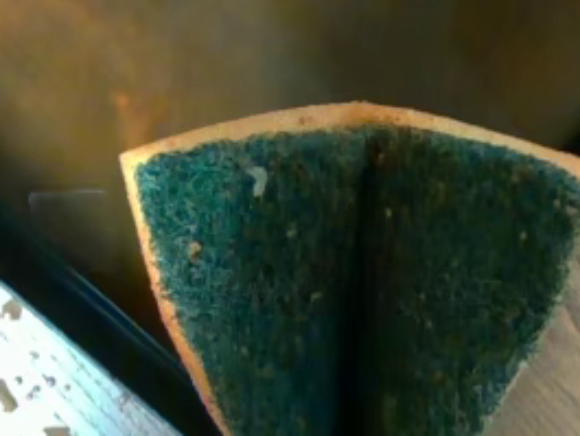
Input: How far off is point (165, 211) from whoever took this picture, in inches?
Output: 2.9
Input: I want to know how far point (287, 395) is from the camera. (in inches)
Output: 2.9
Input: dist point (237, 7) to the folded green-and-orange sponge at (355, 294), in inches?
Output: 6.3
